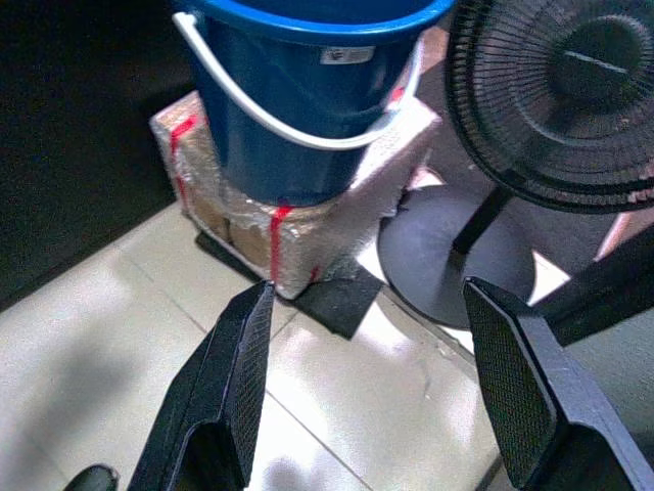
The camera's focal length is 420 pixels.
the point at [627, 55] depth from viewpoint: 42.3 cm
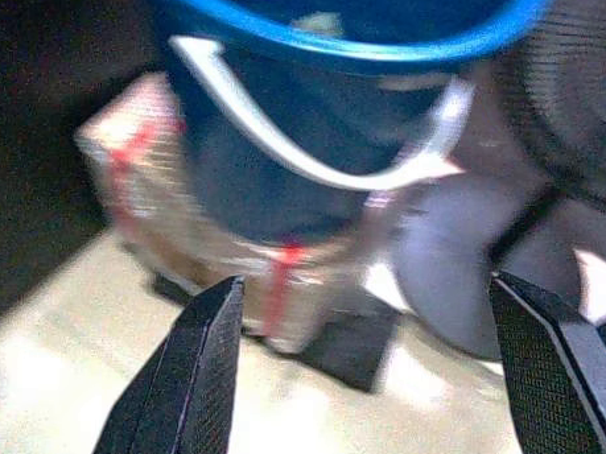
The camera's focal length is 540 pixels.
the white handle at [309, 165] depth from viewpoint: 36.9 cm
